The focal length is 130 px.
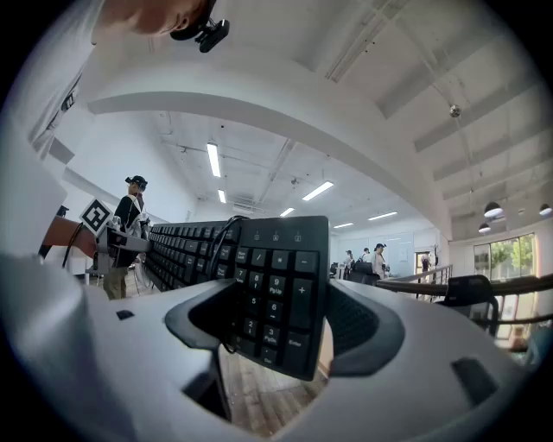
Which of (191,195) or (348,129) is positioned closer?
(348,129)

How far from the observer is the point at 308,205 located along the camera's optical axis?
6.015 metres

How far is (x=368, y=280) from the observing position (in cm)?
161.3

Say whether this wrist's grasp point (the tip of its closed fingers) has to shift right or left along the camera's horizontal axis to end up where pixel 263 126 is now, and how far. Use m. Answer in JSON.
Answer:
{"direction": "left", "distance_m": 0.149}

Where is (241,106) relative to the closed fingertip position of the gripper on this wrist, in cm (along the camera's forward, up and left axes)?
(68.1, 89.2, 29.7)

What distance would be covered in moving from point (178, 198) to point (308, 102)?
5038 millimetres

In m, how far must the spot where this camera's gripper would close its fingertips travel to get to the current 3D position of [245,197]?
5.659

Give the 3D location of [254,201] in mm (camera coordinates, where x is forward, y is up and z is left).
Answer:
(5762, 691, 1222)

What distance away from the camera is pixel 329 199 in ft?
17.222

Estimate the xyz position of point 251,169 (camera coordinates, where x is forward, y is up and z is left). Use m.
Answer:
(3.674, 1.405, 0.880)

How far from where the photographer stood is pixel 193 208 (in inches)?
208.90

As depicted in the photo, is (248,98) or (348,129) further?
(348,129)

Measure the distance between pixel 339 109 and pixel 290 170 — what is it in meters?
2.677

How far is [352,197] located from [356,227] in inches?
89.30

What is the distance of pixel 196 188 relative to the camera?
4953mm

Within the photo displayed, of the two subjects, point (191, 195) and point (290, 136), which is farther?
point (191, 195)

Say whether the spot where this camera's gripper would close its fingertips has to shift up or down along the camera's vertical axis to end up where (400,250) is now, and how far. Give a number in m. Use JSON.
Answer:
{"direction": "down", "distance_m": 1.324}

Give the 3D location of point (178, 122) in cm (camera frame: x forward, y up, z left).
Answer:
(200.6, 207.5, 225.4)

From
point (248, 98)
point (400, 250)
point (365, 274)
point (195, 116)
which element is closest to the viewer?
point (248, 98)

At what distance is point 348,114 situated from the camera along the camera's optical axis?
1184 mm

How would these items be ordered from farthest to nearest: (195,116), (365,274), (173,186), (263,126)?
(173,186), (195,116), (365,274), (263,126)

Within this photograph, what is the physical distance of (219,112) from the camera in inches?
32.83

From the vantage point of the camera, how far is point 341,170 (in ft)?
11.404

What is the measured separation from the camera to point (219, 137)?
256.2 centimetres

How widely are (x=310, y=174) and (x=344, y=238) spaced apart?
4.520 metres

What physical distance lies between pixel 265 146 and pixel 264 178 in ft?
4.302

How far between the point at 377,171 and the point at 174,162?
5156 mm
